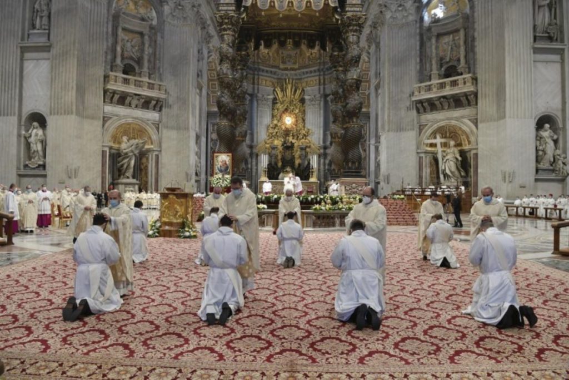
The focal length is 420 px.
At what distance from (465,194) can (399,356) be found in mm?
20066

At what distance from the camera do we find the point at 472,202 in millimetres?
21250

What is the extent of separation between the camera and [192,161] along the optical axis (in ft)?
80.5

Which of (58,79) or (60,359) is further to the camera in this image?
(58,79)

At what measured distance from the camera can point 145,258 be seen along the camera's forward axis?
770 cm

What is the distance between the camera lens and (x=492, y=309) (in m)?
4.19

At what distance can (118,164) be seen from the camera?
22750mm

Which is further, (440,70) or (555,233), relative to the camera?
(440,70)

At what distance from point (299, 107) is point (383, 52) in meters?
11.0

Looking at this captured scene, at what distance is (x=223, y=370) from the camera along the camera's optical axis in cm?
309

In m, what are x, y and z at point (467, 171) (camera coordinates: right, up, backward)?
(9.89, 1.02, -22.50)

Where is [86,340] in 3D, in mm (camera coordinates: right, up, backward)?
(-1738, -1321, -3654)

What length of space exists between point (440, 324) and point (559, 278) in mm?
3282

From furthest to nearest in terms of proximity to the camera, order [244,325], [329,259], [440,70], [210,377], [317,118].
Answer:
[317,118]
[440,70]
[329,259]
[244,325]
[210,377]

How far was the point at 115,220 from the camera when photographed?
5.03 m

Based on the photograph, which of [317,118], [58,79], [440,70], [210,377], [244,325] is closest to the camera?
[210,377]

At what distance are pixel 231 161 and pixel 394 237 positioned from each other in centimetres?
546

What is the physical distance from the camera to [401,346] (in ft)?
11.7

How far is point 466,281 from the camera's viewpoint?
20.3 feet

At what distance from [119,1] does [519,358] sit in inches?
1005

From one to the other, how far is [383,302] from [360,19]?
10.0m

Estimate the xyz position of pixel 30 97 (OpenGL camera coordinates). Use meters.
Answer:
(-12.23, 4.44, -20.05)
